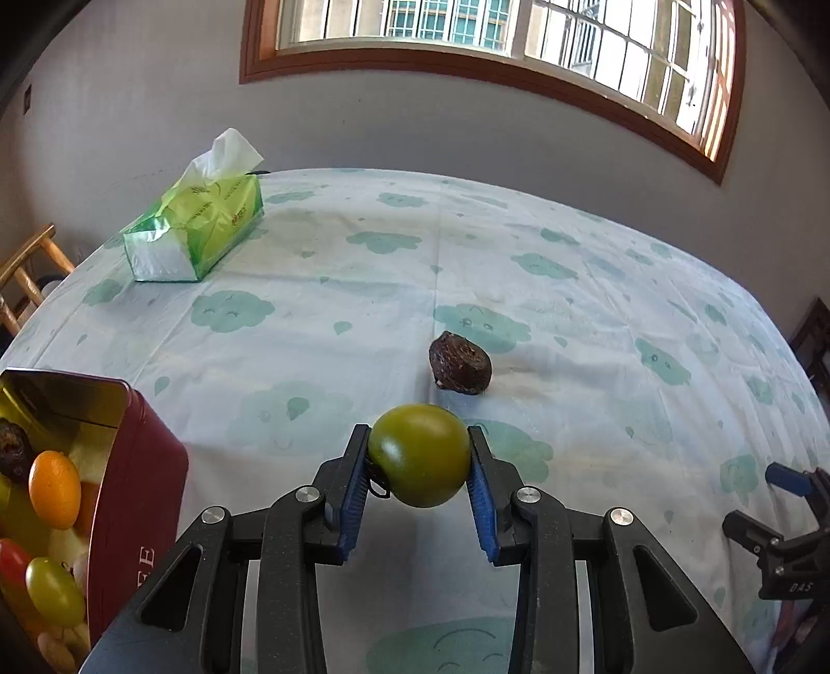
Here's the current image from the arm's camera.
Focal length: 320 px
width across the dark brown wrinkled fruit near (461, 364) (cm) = 3.4
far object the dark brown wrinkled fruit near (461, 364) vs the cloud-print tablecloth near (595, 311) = cloud-print tablecloth
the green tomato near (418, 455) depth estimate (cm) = 9.6
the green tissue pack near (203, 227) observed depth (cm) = 20.0
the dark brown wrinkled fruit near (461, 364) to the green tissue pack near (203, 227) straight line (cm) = 22.5
